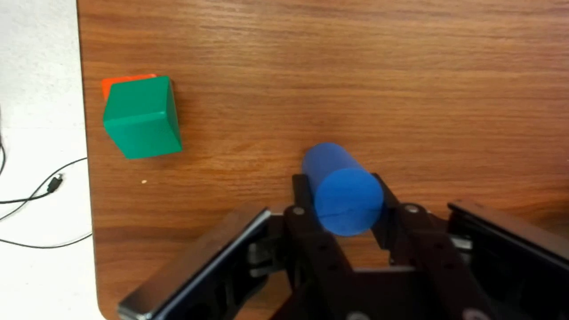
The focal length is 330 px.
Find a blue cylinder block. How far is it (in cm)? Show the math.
Pixel: (349, 202)
Endpoints: (313, 197), (374, 177)
Size in pixels = sqrt((374 - 313)^2 + (197 - 177)^2) = 64 px
Actual size ≈ 2.8 cm
Distance = focal length * actual size / size in pixels = 330 * 2.8 / 64 = 14.4 cm
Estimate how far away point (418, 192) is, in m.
0.21
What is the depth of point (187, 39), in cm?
19.2
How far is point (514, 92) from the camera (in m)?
0.21
